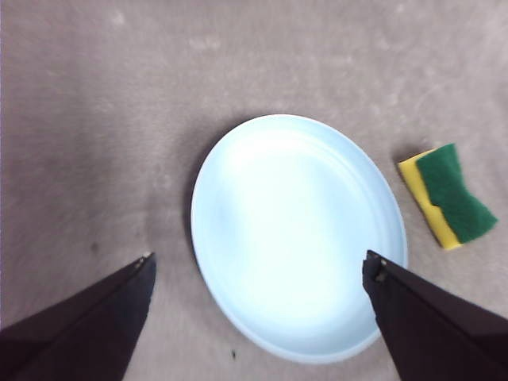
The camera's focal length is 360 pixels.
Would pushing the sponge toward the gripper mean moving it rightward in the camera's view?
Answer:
no
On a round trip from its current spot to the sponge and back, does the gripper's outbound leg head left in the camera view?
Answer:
no
